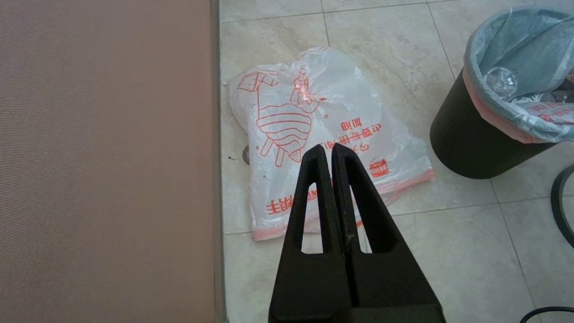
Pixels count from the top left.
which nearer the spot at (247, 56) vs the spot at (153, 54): the spot at (153, 54)
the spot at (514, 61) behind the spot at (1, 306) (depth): 36 cm
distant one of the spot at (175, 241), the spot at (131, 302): the spot at (175, 241)
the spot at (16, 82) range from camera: 24 cm
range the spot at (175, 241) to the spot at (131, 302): 11 cm
